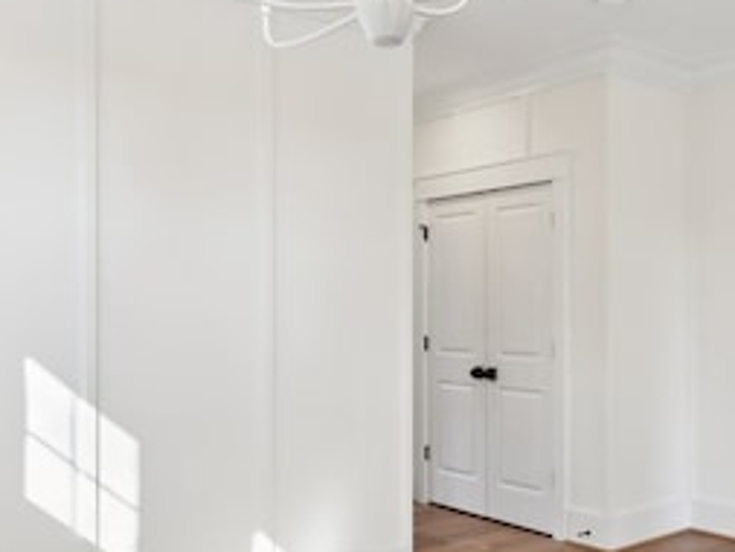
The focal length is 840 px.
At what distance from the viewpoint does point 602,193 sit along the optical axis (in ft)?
14.8

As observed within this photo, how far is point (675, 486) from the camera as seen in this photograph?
468 centimetres

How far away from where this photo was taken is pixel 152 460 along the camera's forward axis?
3.43 m

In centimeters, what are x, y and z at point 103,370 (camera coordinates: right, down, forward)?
(-94, 35, 336)

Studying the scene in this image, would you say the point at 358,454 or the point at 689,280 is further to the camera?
the point at 689,280

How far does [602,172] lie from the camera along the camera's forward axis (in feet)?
14.8

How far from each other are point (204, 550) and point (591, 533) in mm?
2110

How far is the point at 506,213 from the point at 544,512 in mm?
1818

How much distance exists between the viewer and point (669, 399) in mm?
4699

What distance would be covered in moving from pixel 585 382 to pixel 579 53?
1.84m

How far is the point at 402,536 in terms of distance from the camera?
3.98 meters

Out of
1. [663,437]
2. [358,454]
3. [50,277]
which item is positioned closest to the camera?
[50,277]

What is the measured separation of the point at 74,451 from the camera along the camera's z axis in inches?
130

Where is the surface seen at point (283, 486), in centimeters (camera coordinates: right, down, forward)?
(-33, 90, 371)

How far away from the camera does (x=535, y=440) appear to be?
4.89 metres

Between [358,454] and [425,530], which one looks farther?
[425,530]

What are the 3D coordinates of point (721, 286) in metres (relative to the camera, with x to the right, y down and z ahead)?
(2.07, 0.06, 4.61)

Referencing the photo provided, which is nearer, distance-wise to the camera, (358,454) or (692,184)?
(358,454)

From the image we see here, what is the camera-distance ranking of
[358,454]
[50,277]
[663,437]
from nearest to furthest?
1. [50,277]
2. [358,454]
3. [663,437]

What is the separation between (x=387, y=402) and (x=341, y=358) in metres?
0.33

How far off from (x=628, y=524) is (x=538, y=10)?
9.05 feet

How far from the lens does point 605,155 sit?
4.48m

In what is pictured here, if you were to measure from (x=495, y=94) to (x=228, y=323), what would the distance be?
2475 mm
